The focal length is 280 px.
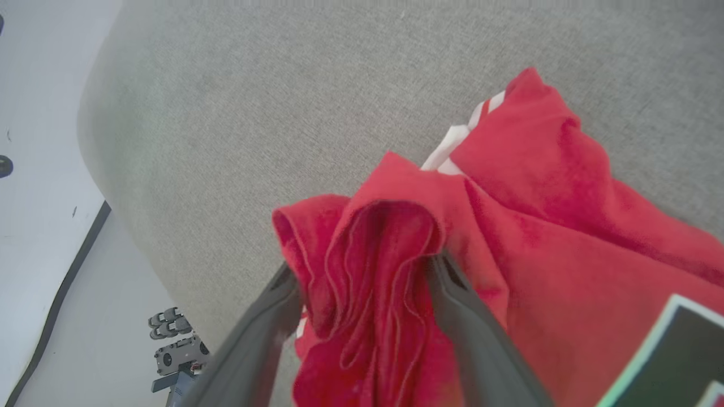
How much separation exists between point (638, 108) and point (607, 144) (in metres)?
0.02

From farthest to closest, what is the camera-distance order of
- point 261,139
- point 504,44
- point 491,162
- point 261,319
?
point 261,139 > point 504,44 > point 491,162 > point 261,319

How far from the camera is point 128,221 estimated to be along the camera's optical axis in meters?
0.28

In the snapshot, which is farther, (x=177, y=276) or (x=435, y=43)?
(x=177, y=276)

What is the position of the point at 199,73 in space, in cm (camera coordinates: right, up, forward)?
(-14.5, 11.8, 24.5)

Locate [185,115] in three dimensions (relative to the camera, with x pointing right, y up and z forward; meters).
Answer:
(-0.158, 0.081, 0.246)

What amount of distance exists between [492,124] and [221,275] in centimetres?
21.6

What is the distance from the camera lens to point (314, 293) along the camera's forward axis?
0.09m

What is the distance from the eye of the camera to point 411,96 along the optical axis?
0.545 ft

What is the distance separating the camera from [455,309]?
0.250ft

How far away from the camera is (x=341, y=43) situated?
0.19 m

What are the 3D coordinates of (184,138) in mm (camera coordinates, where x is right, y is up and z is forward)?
(-158, 59, 245)

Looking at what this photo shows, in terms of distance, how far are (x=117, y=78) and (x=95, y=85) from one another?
0.197ft

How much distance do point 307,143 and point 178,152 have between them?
14.1 centimetres

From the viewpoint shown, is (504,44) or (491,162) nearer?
(491,162)

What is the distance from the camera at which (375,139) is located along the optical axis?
0.17m

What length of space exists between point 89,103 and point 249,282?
34.9 cm

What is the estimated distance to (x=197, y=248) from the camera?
23.4 cm

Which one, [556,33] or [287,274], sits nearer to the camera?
[287,274]

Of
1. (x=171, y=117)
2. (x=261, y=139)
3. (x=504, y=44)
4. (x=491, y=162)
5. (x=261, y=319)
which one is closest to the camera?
(x=261, y=319)

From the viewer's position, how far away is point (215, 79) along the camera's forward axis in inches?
9.27

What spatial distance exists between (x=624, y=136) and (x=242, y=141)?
0.767 ft

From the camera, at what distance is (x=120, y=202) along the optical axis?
0.29 metres
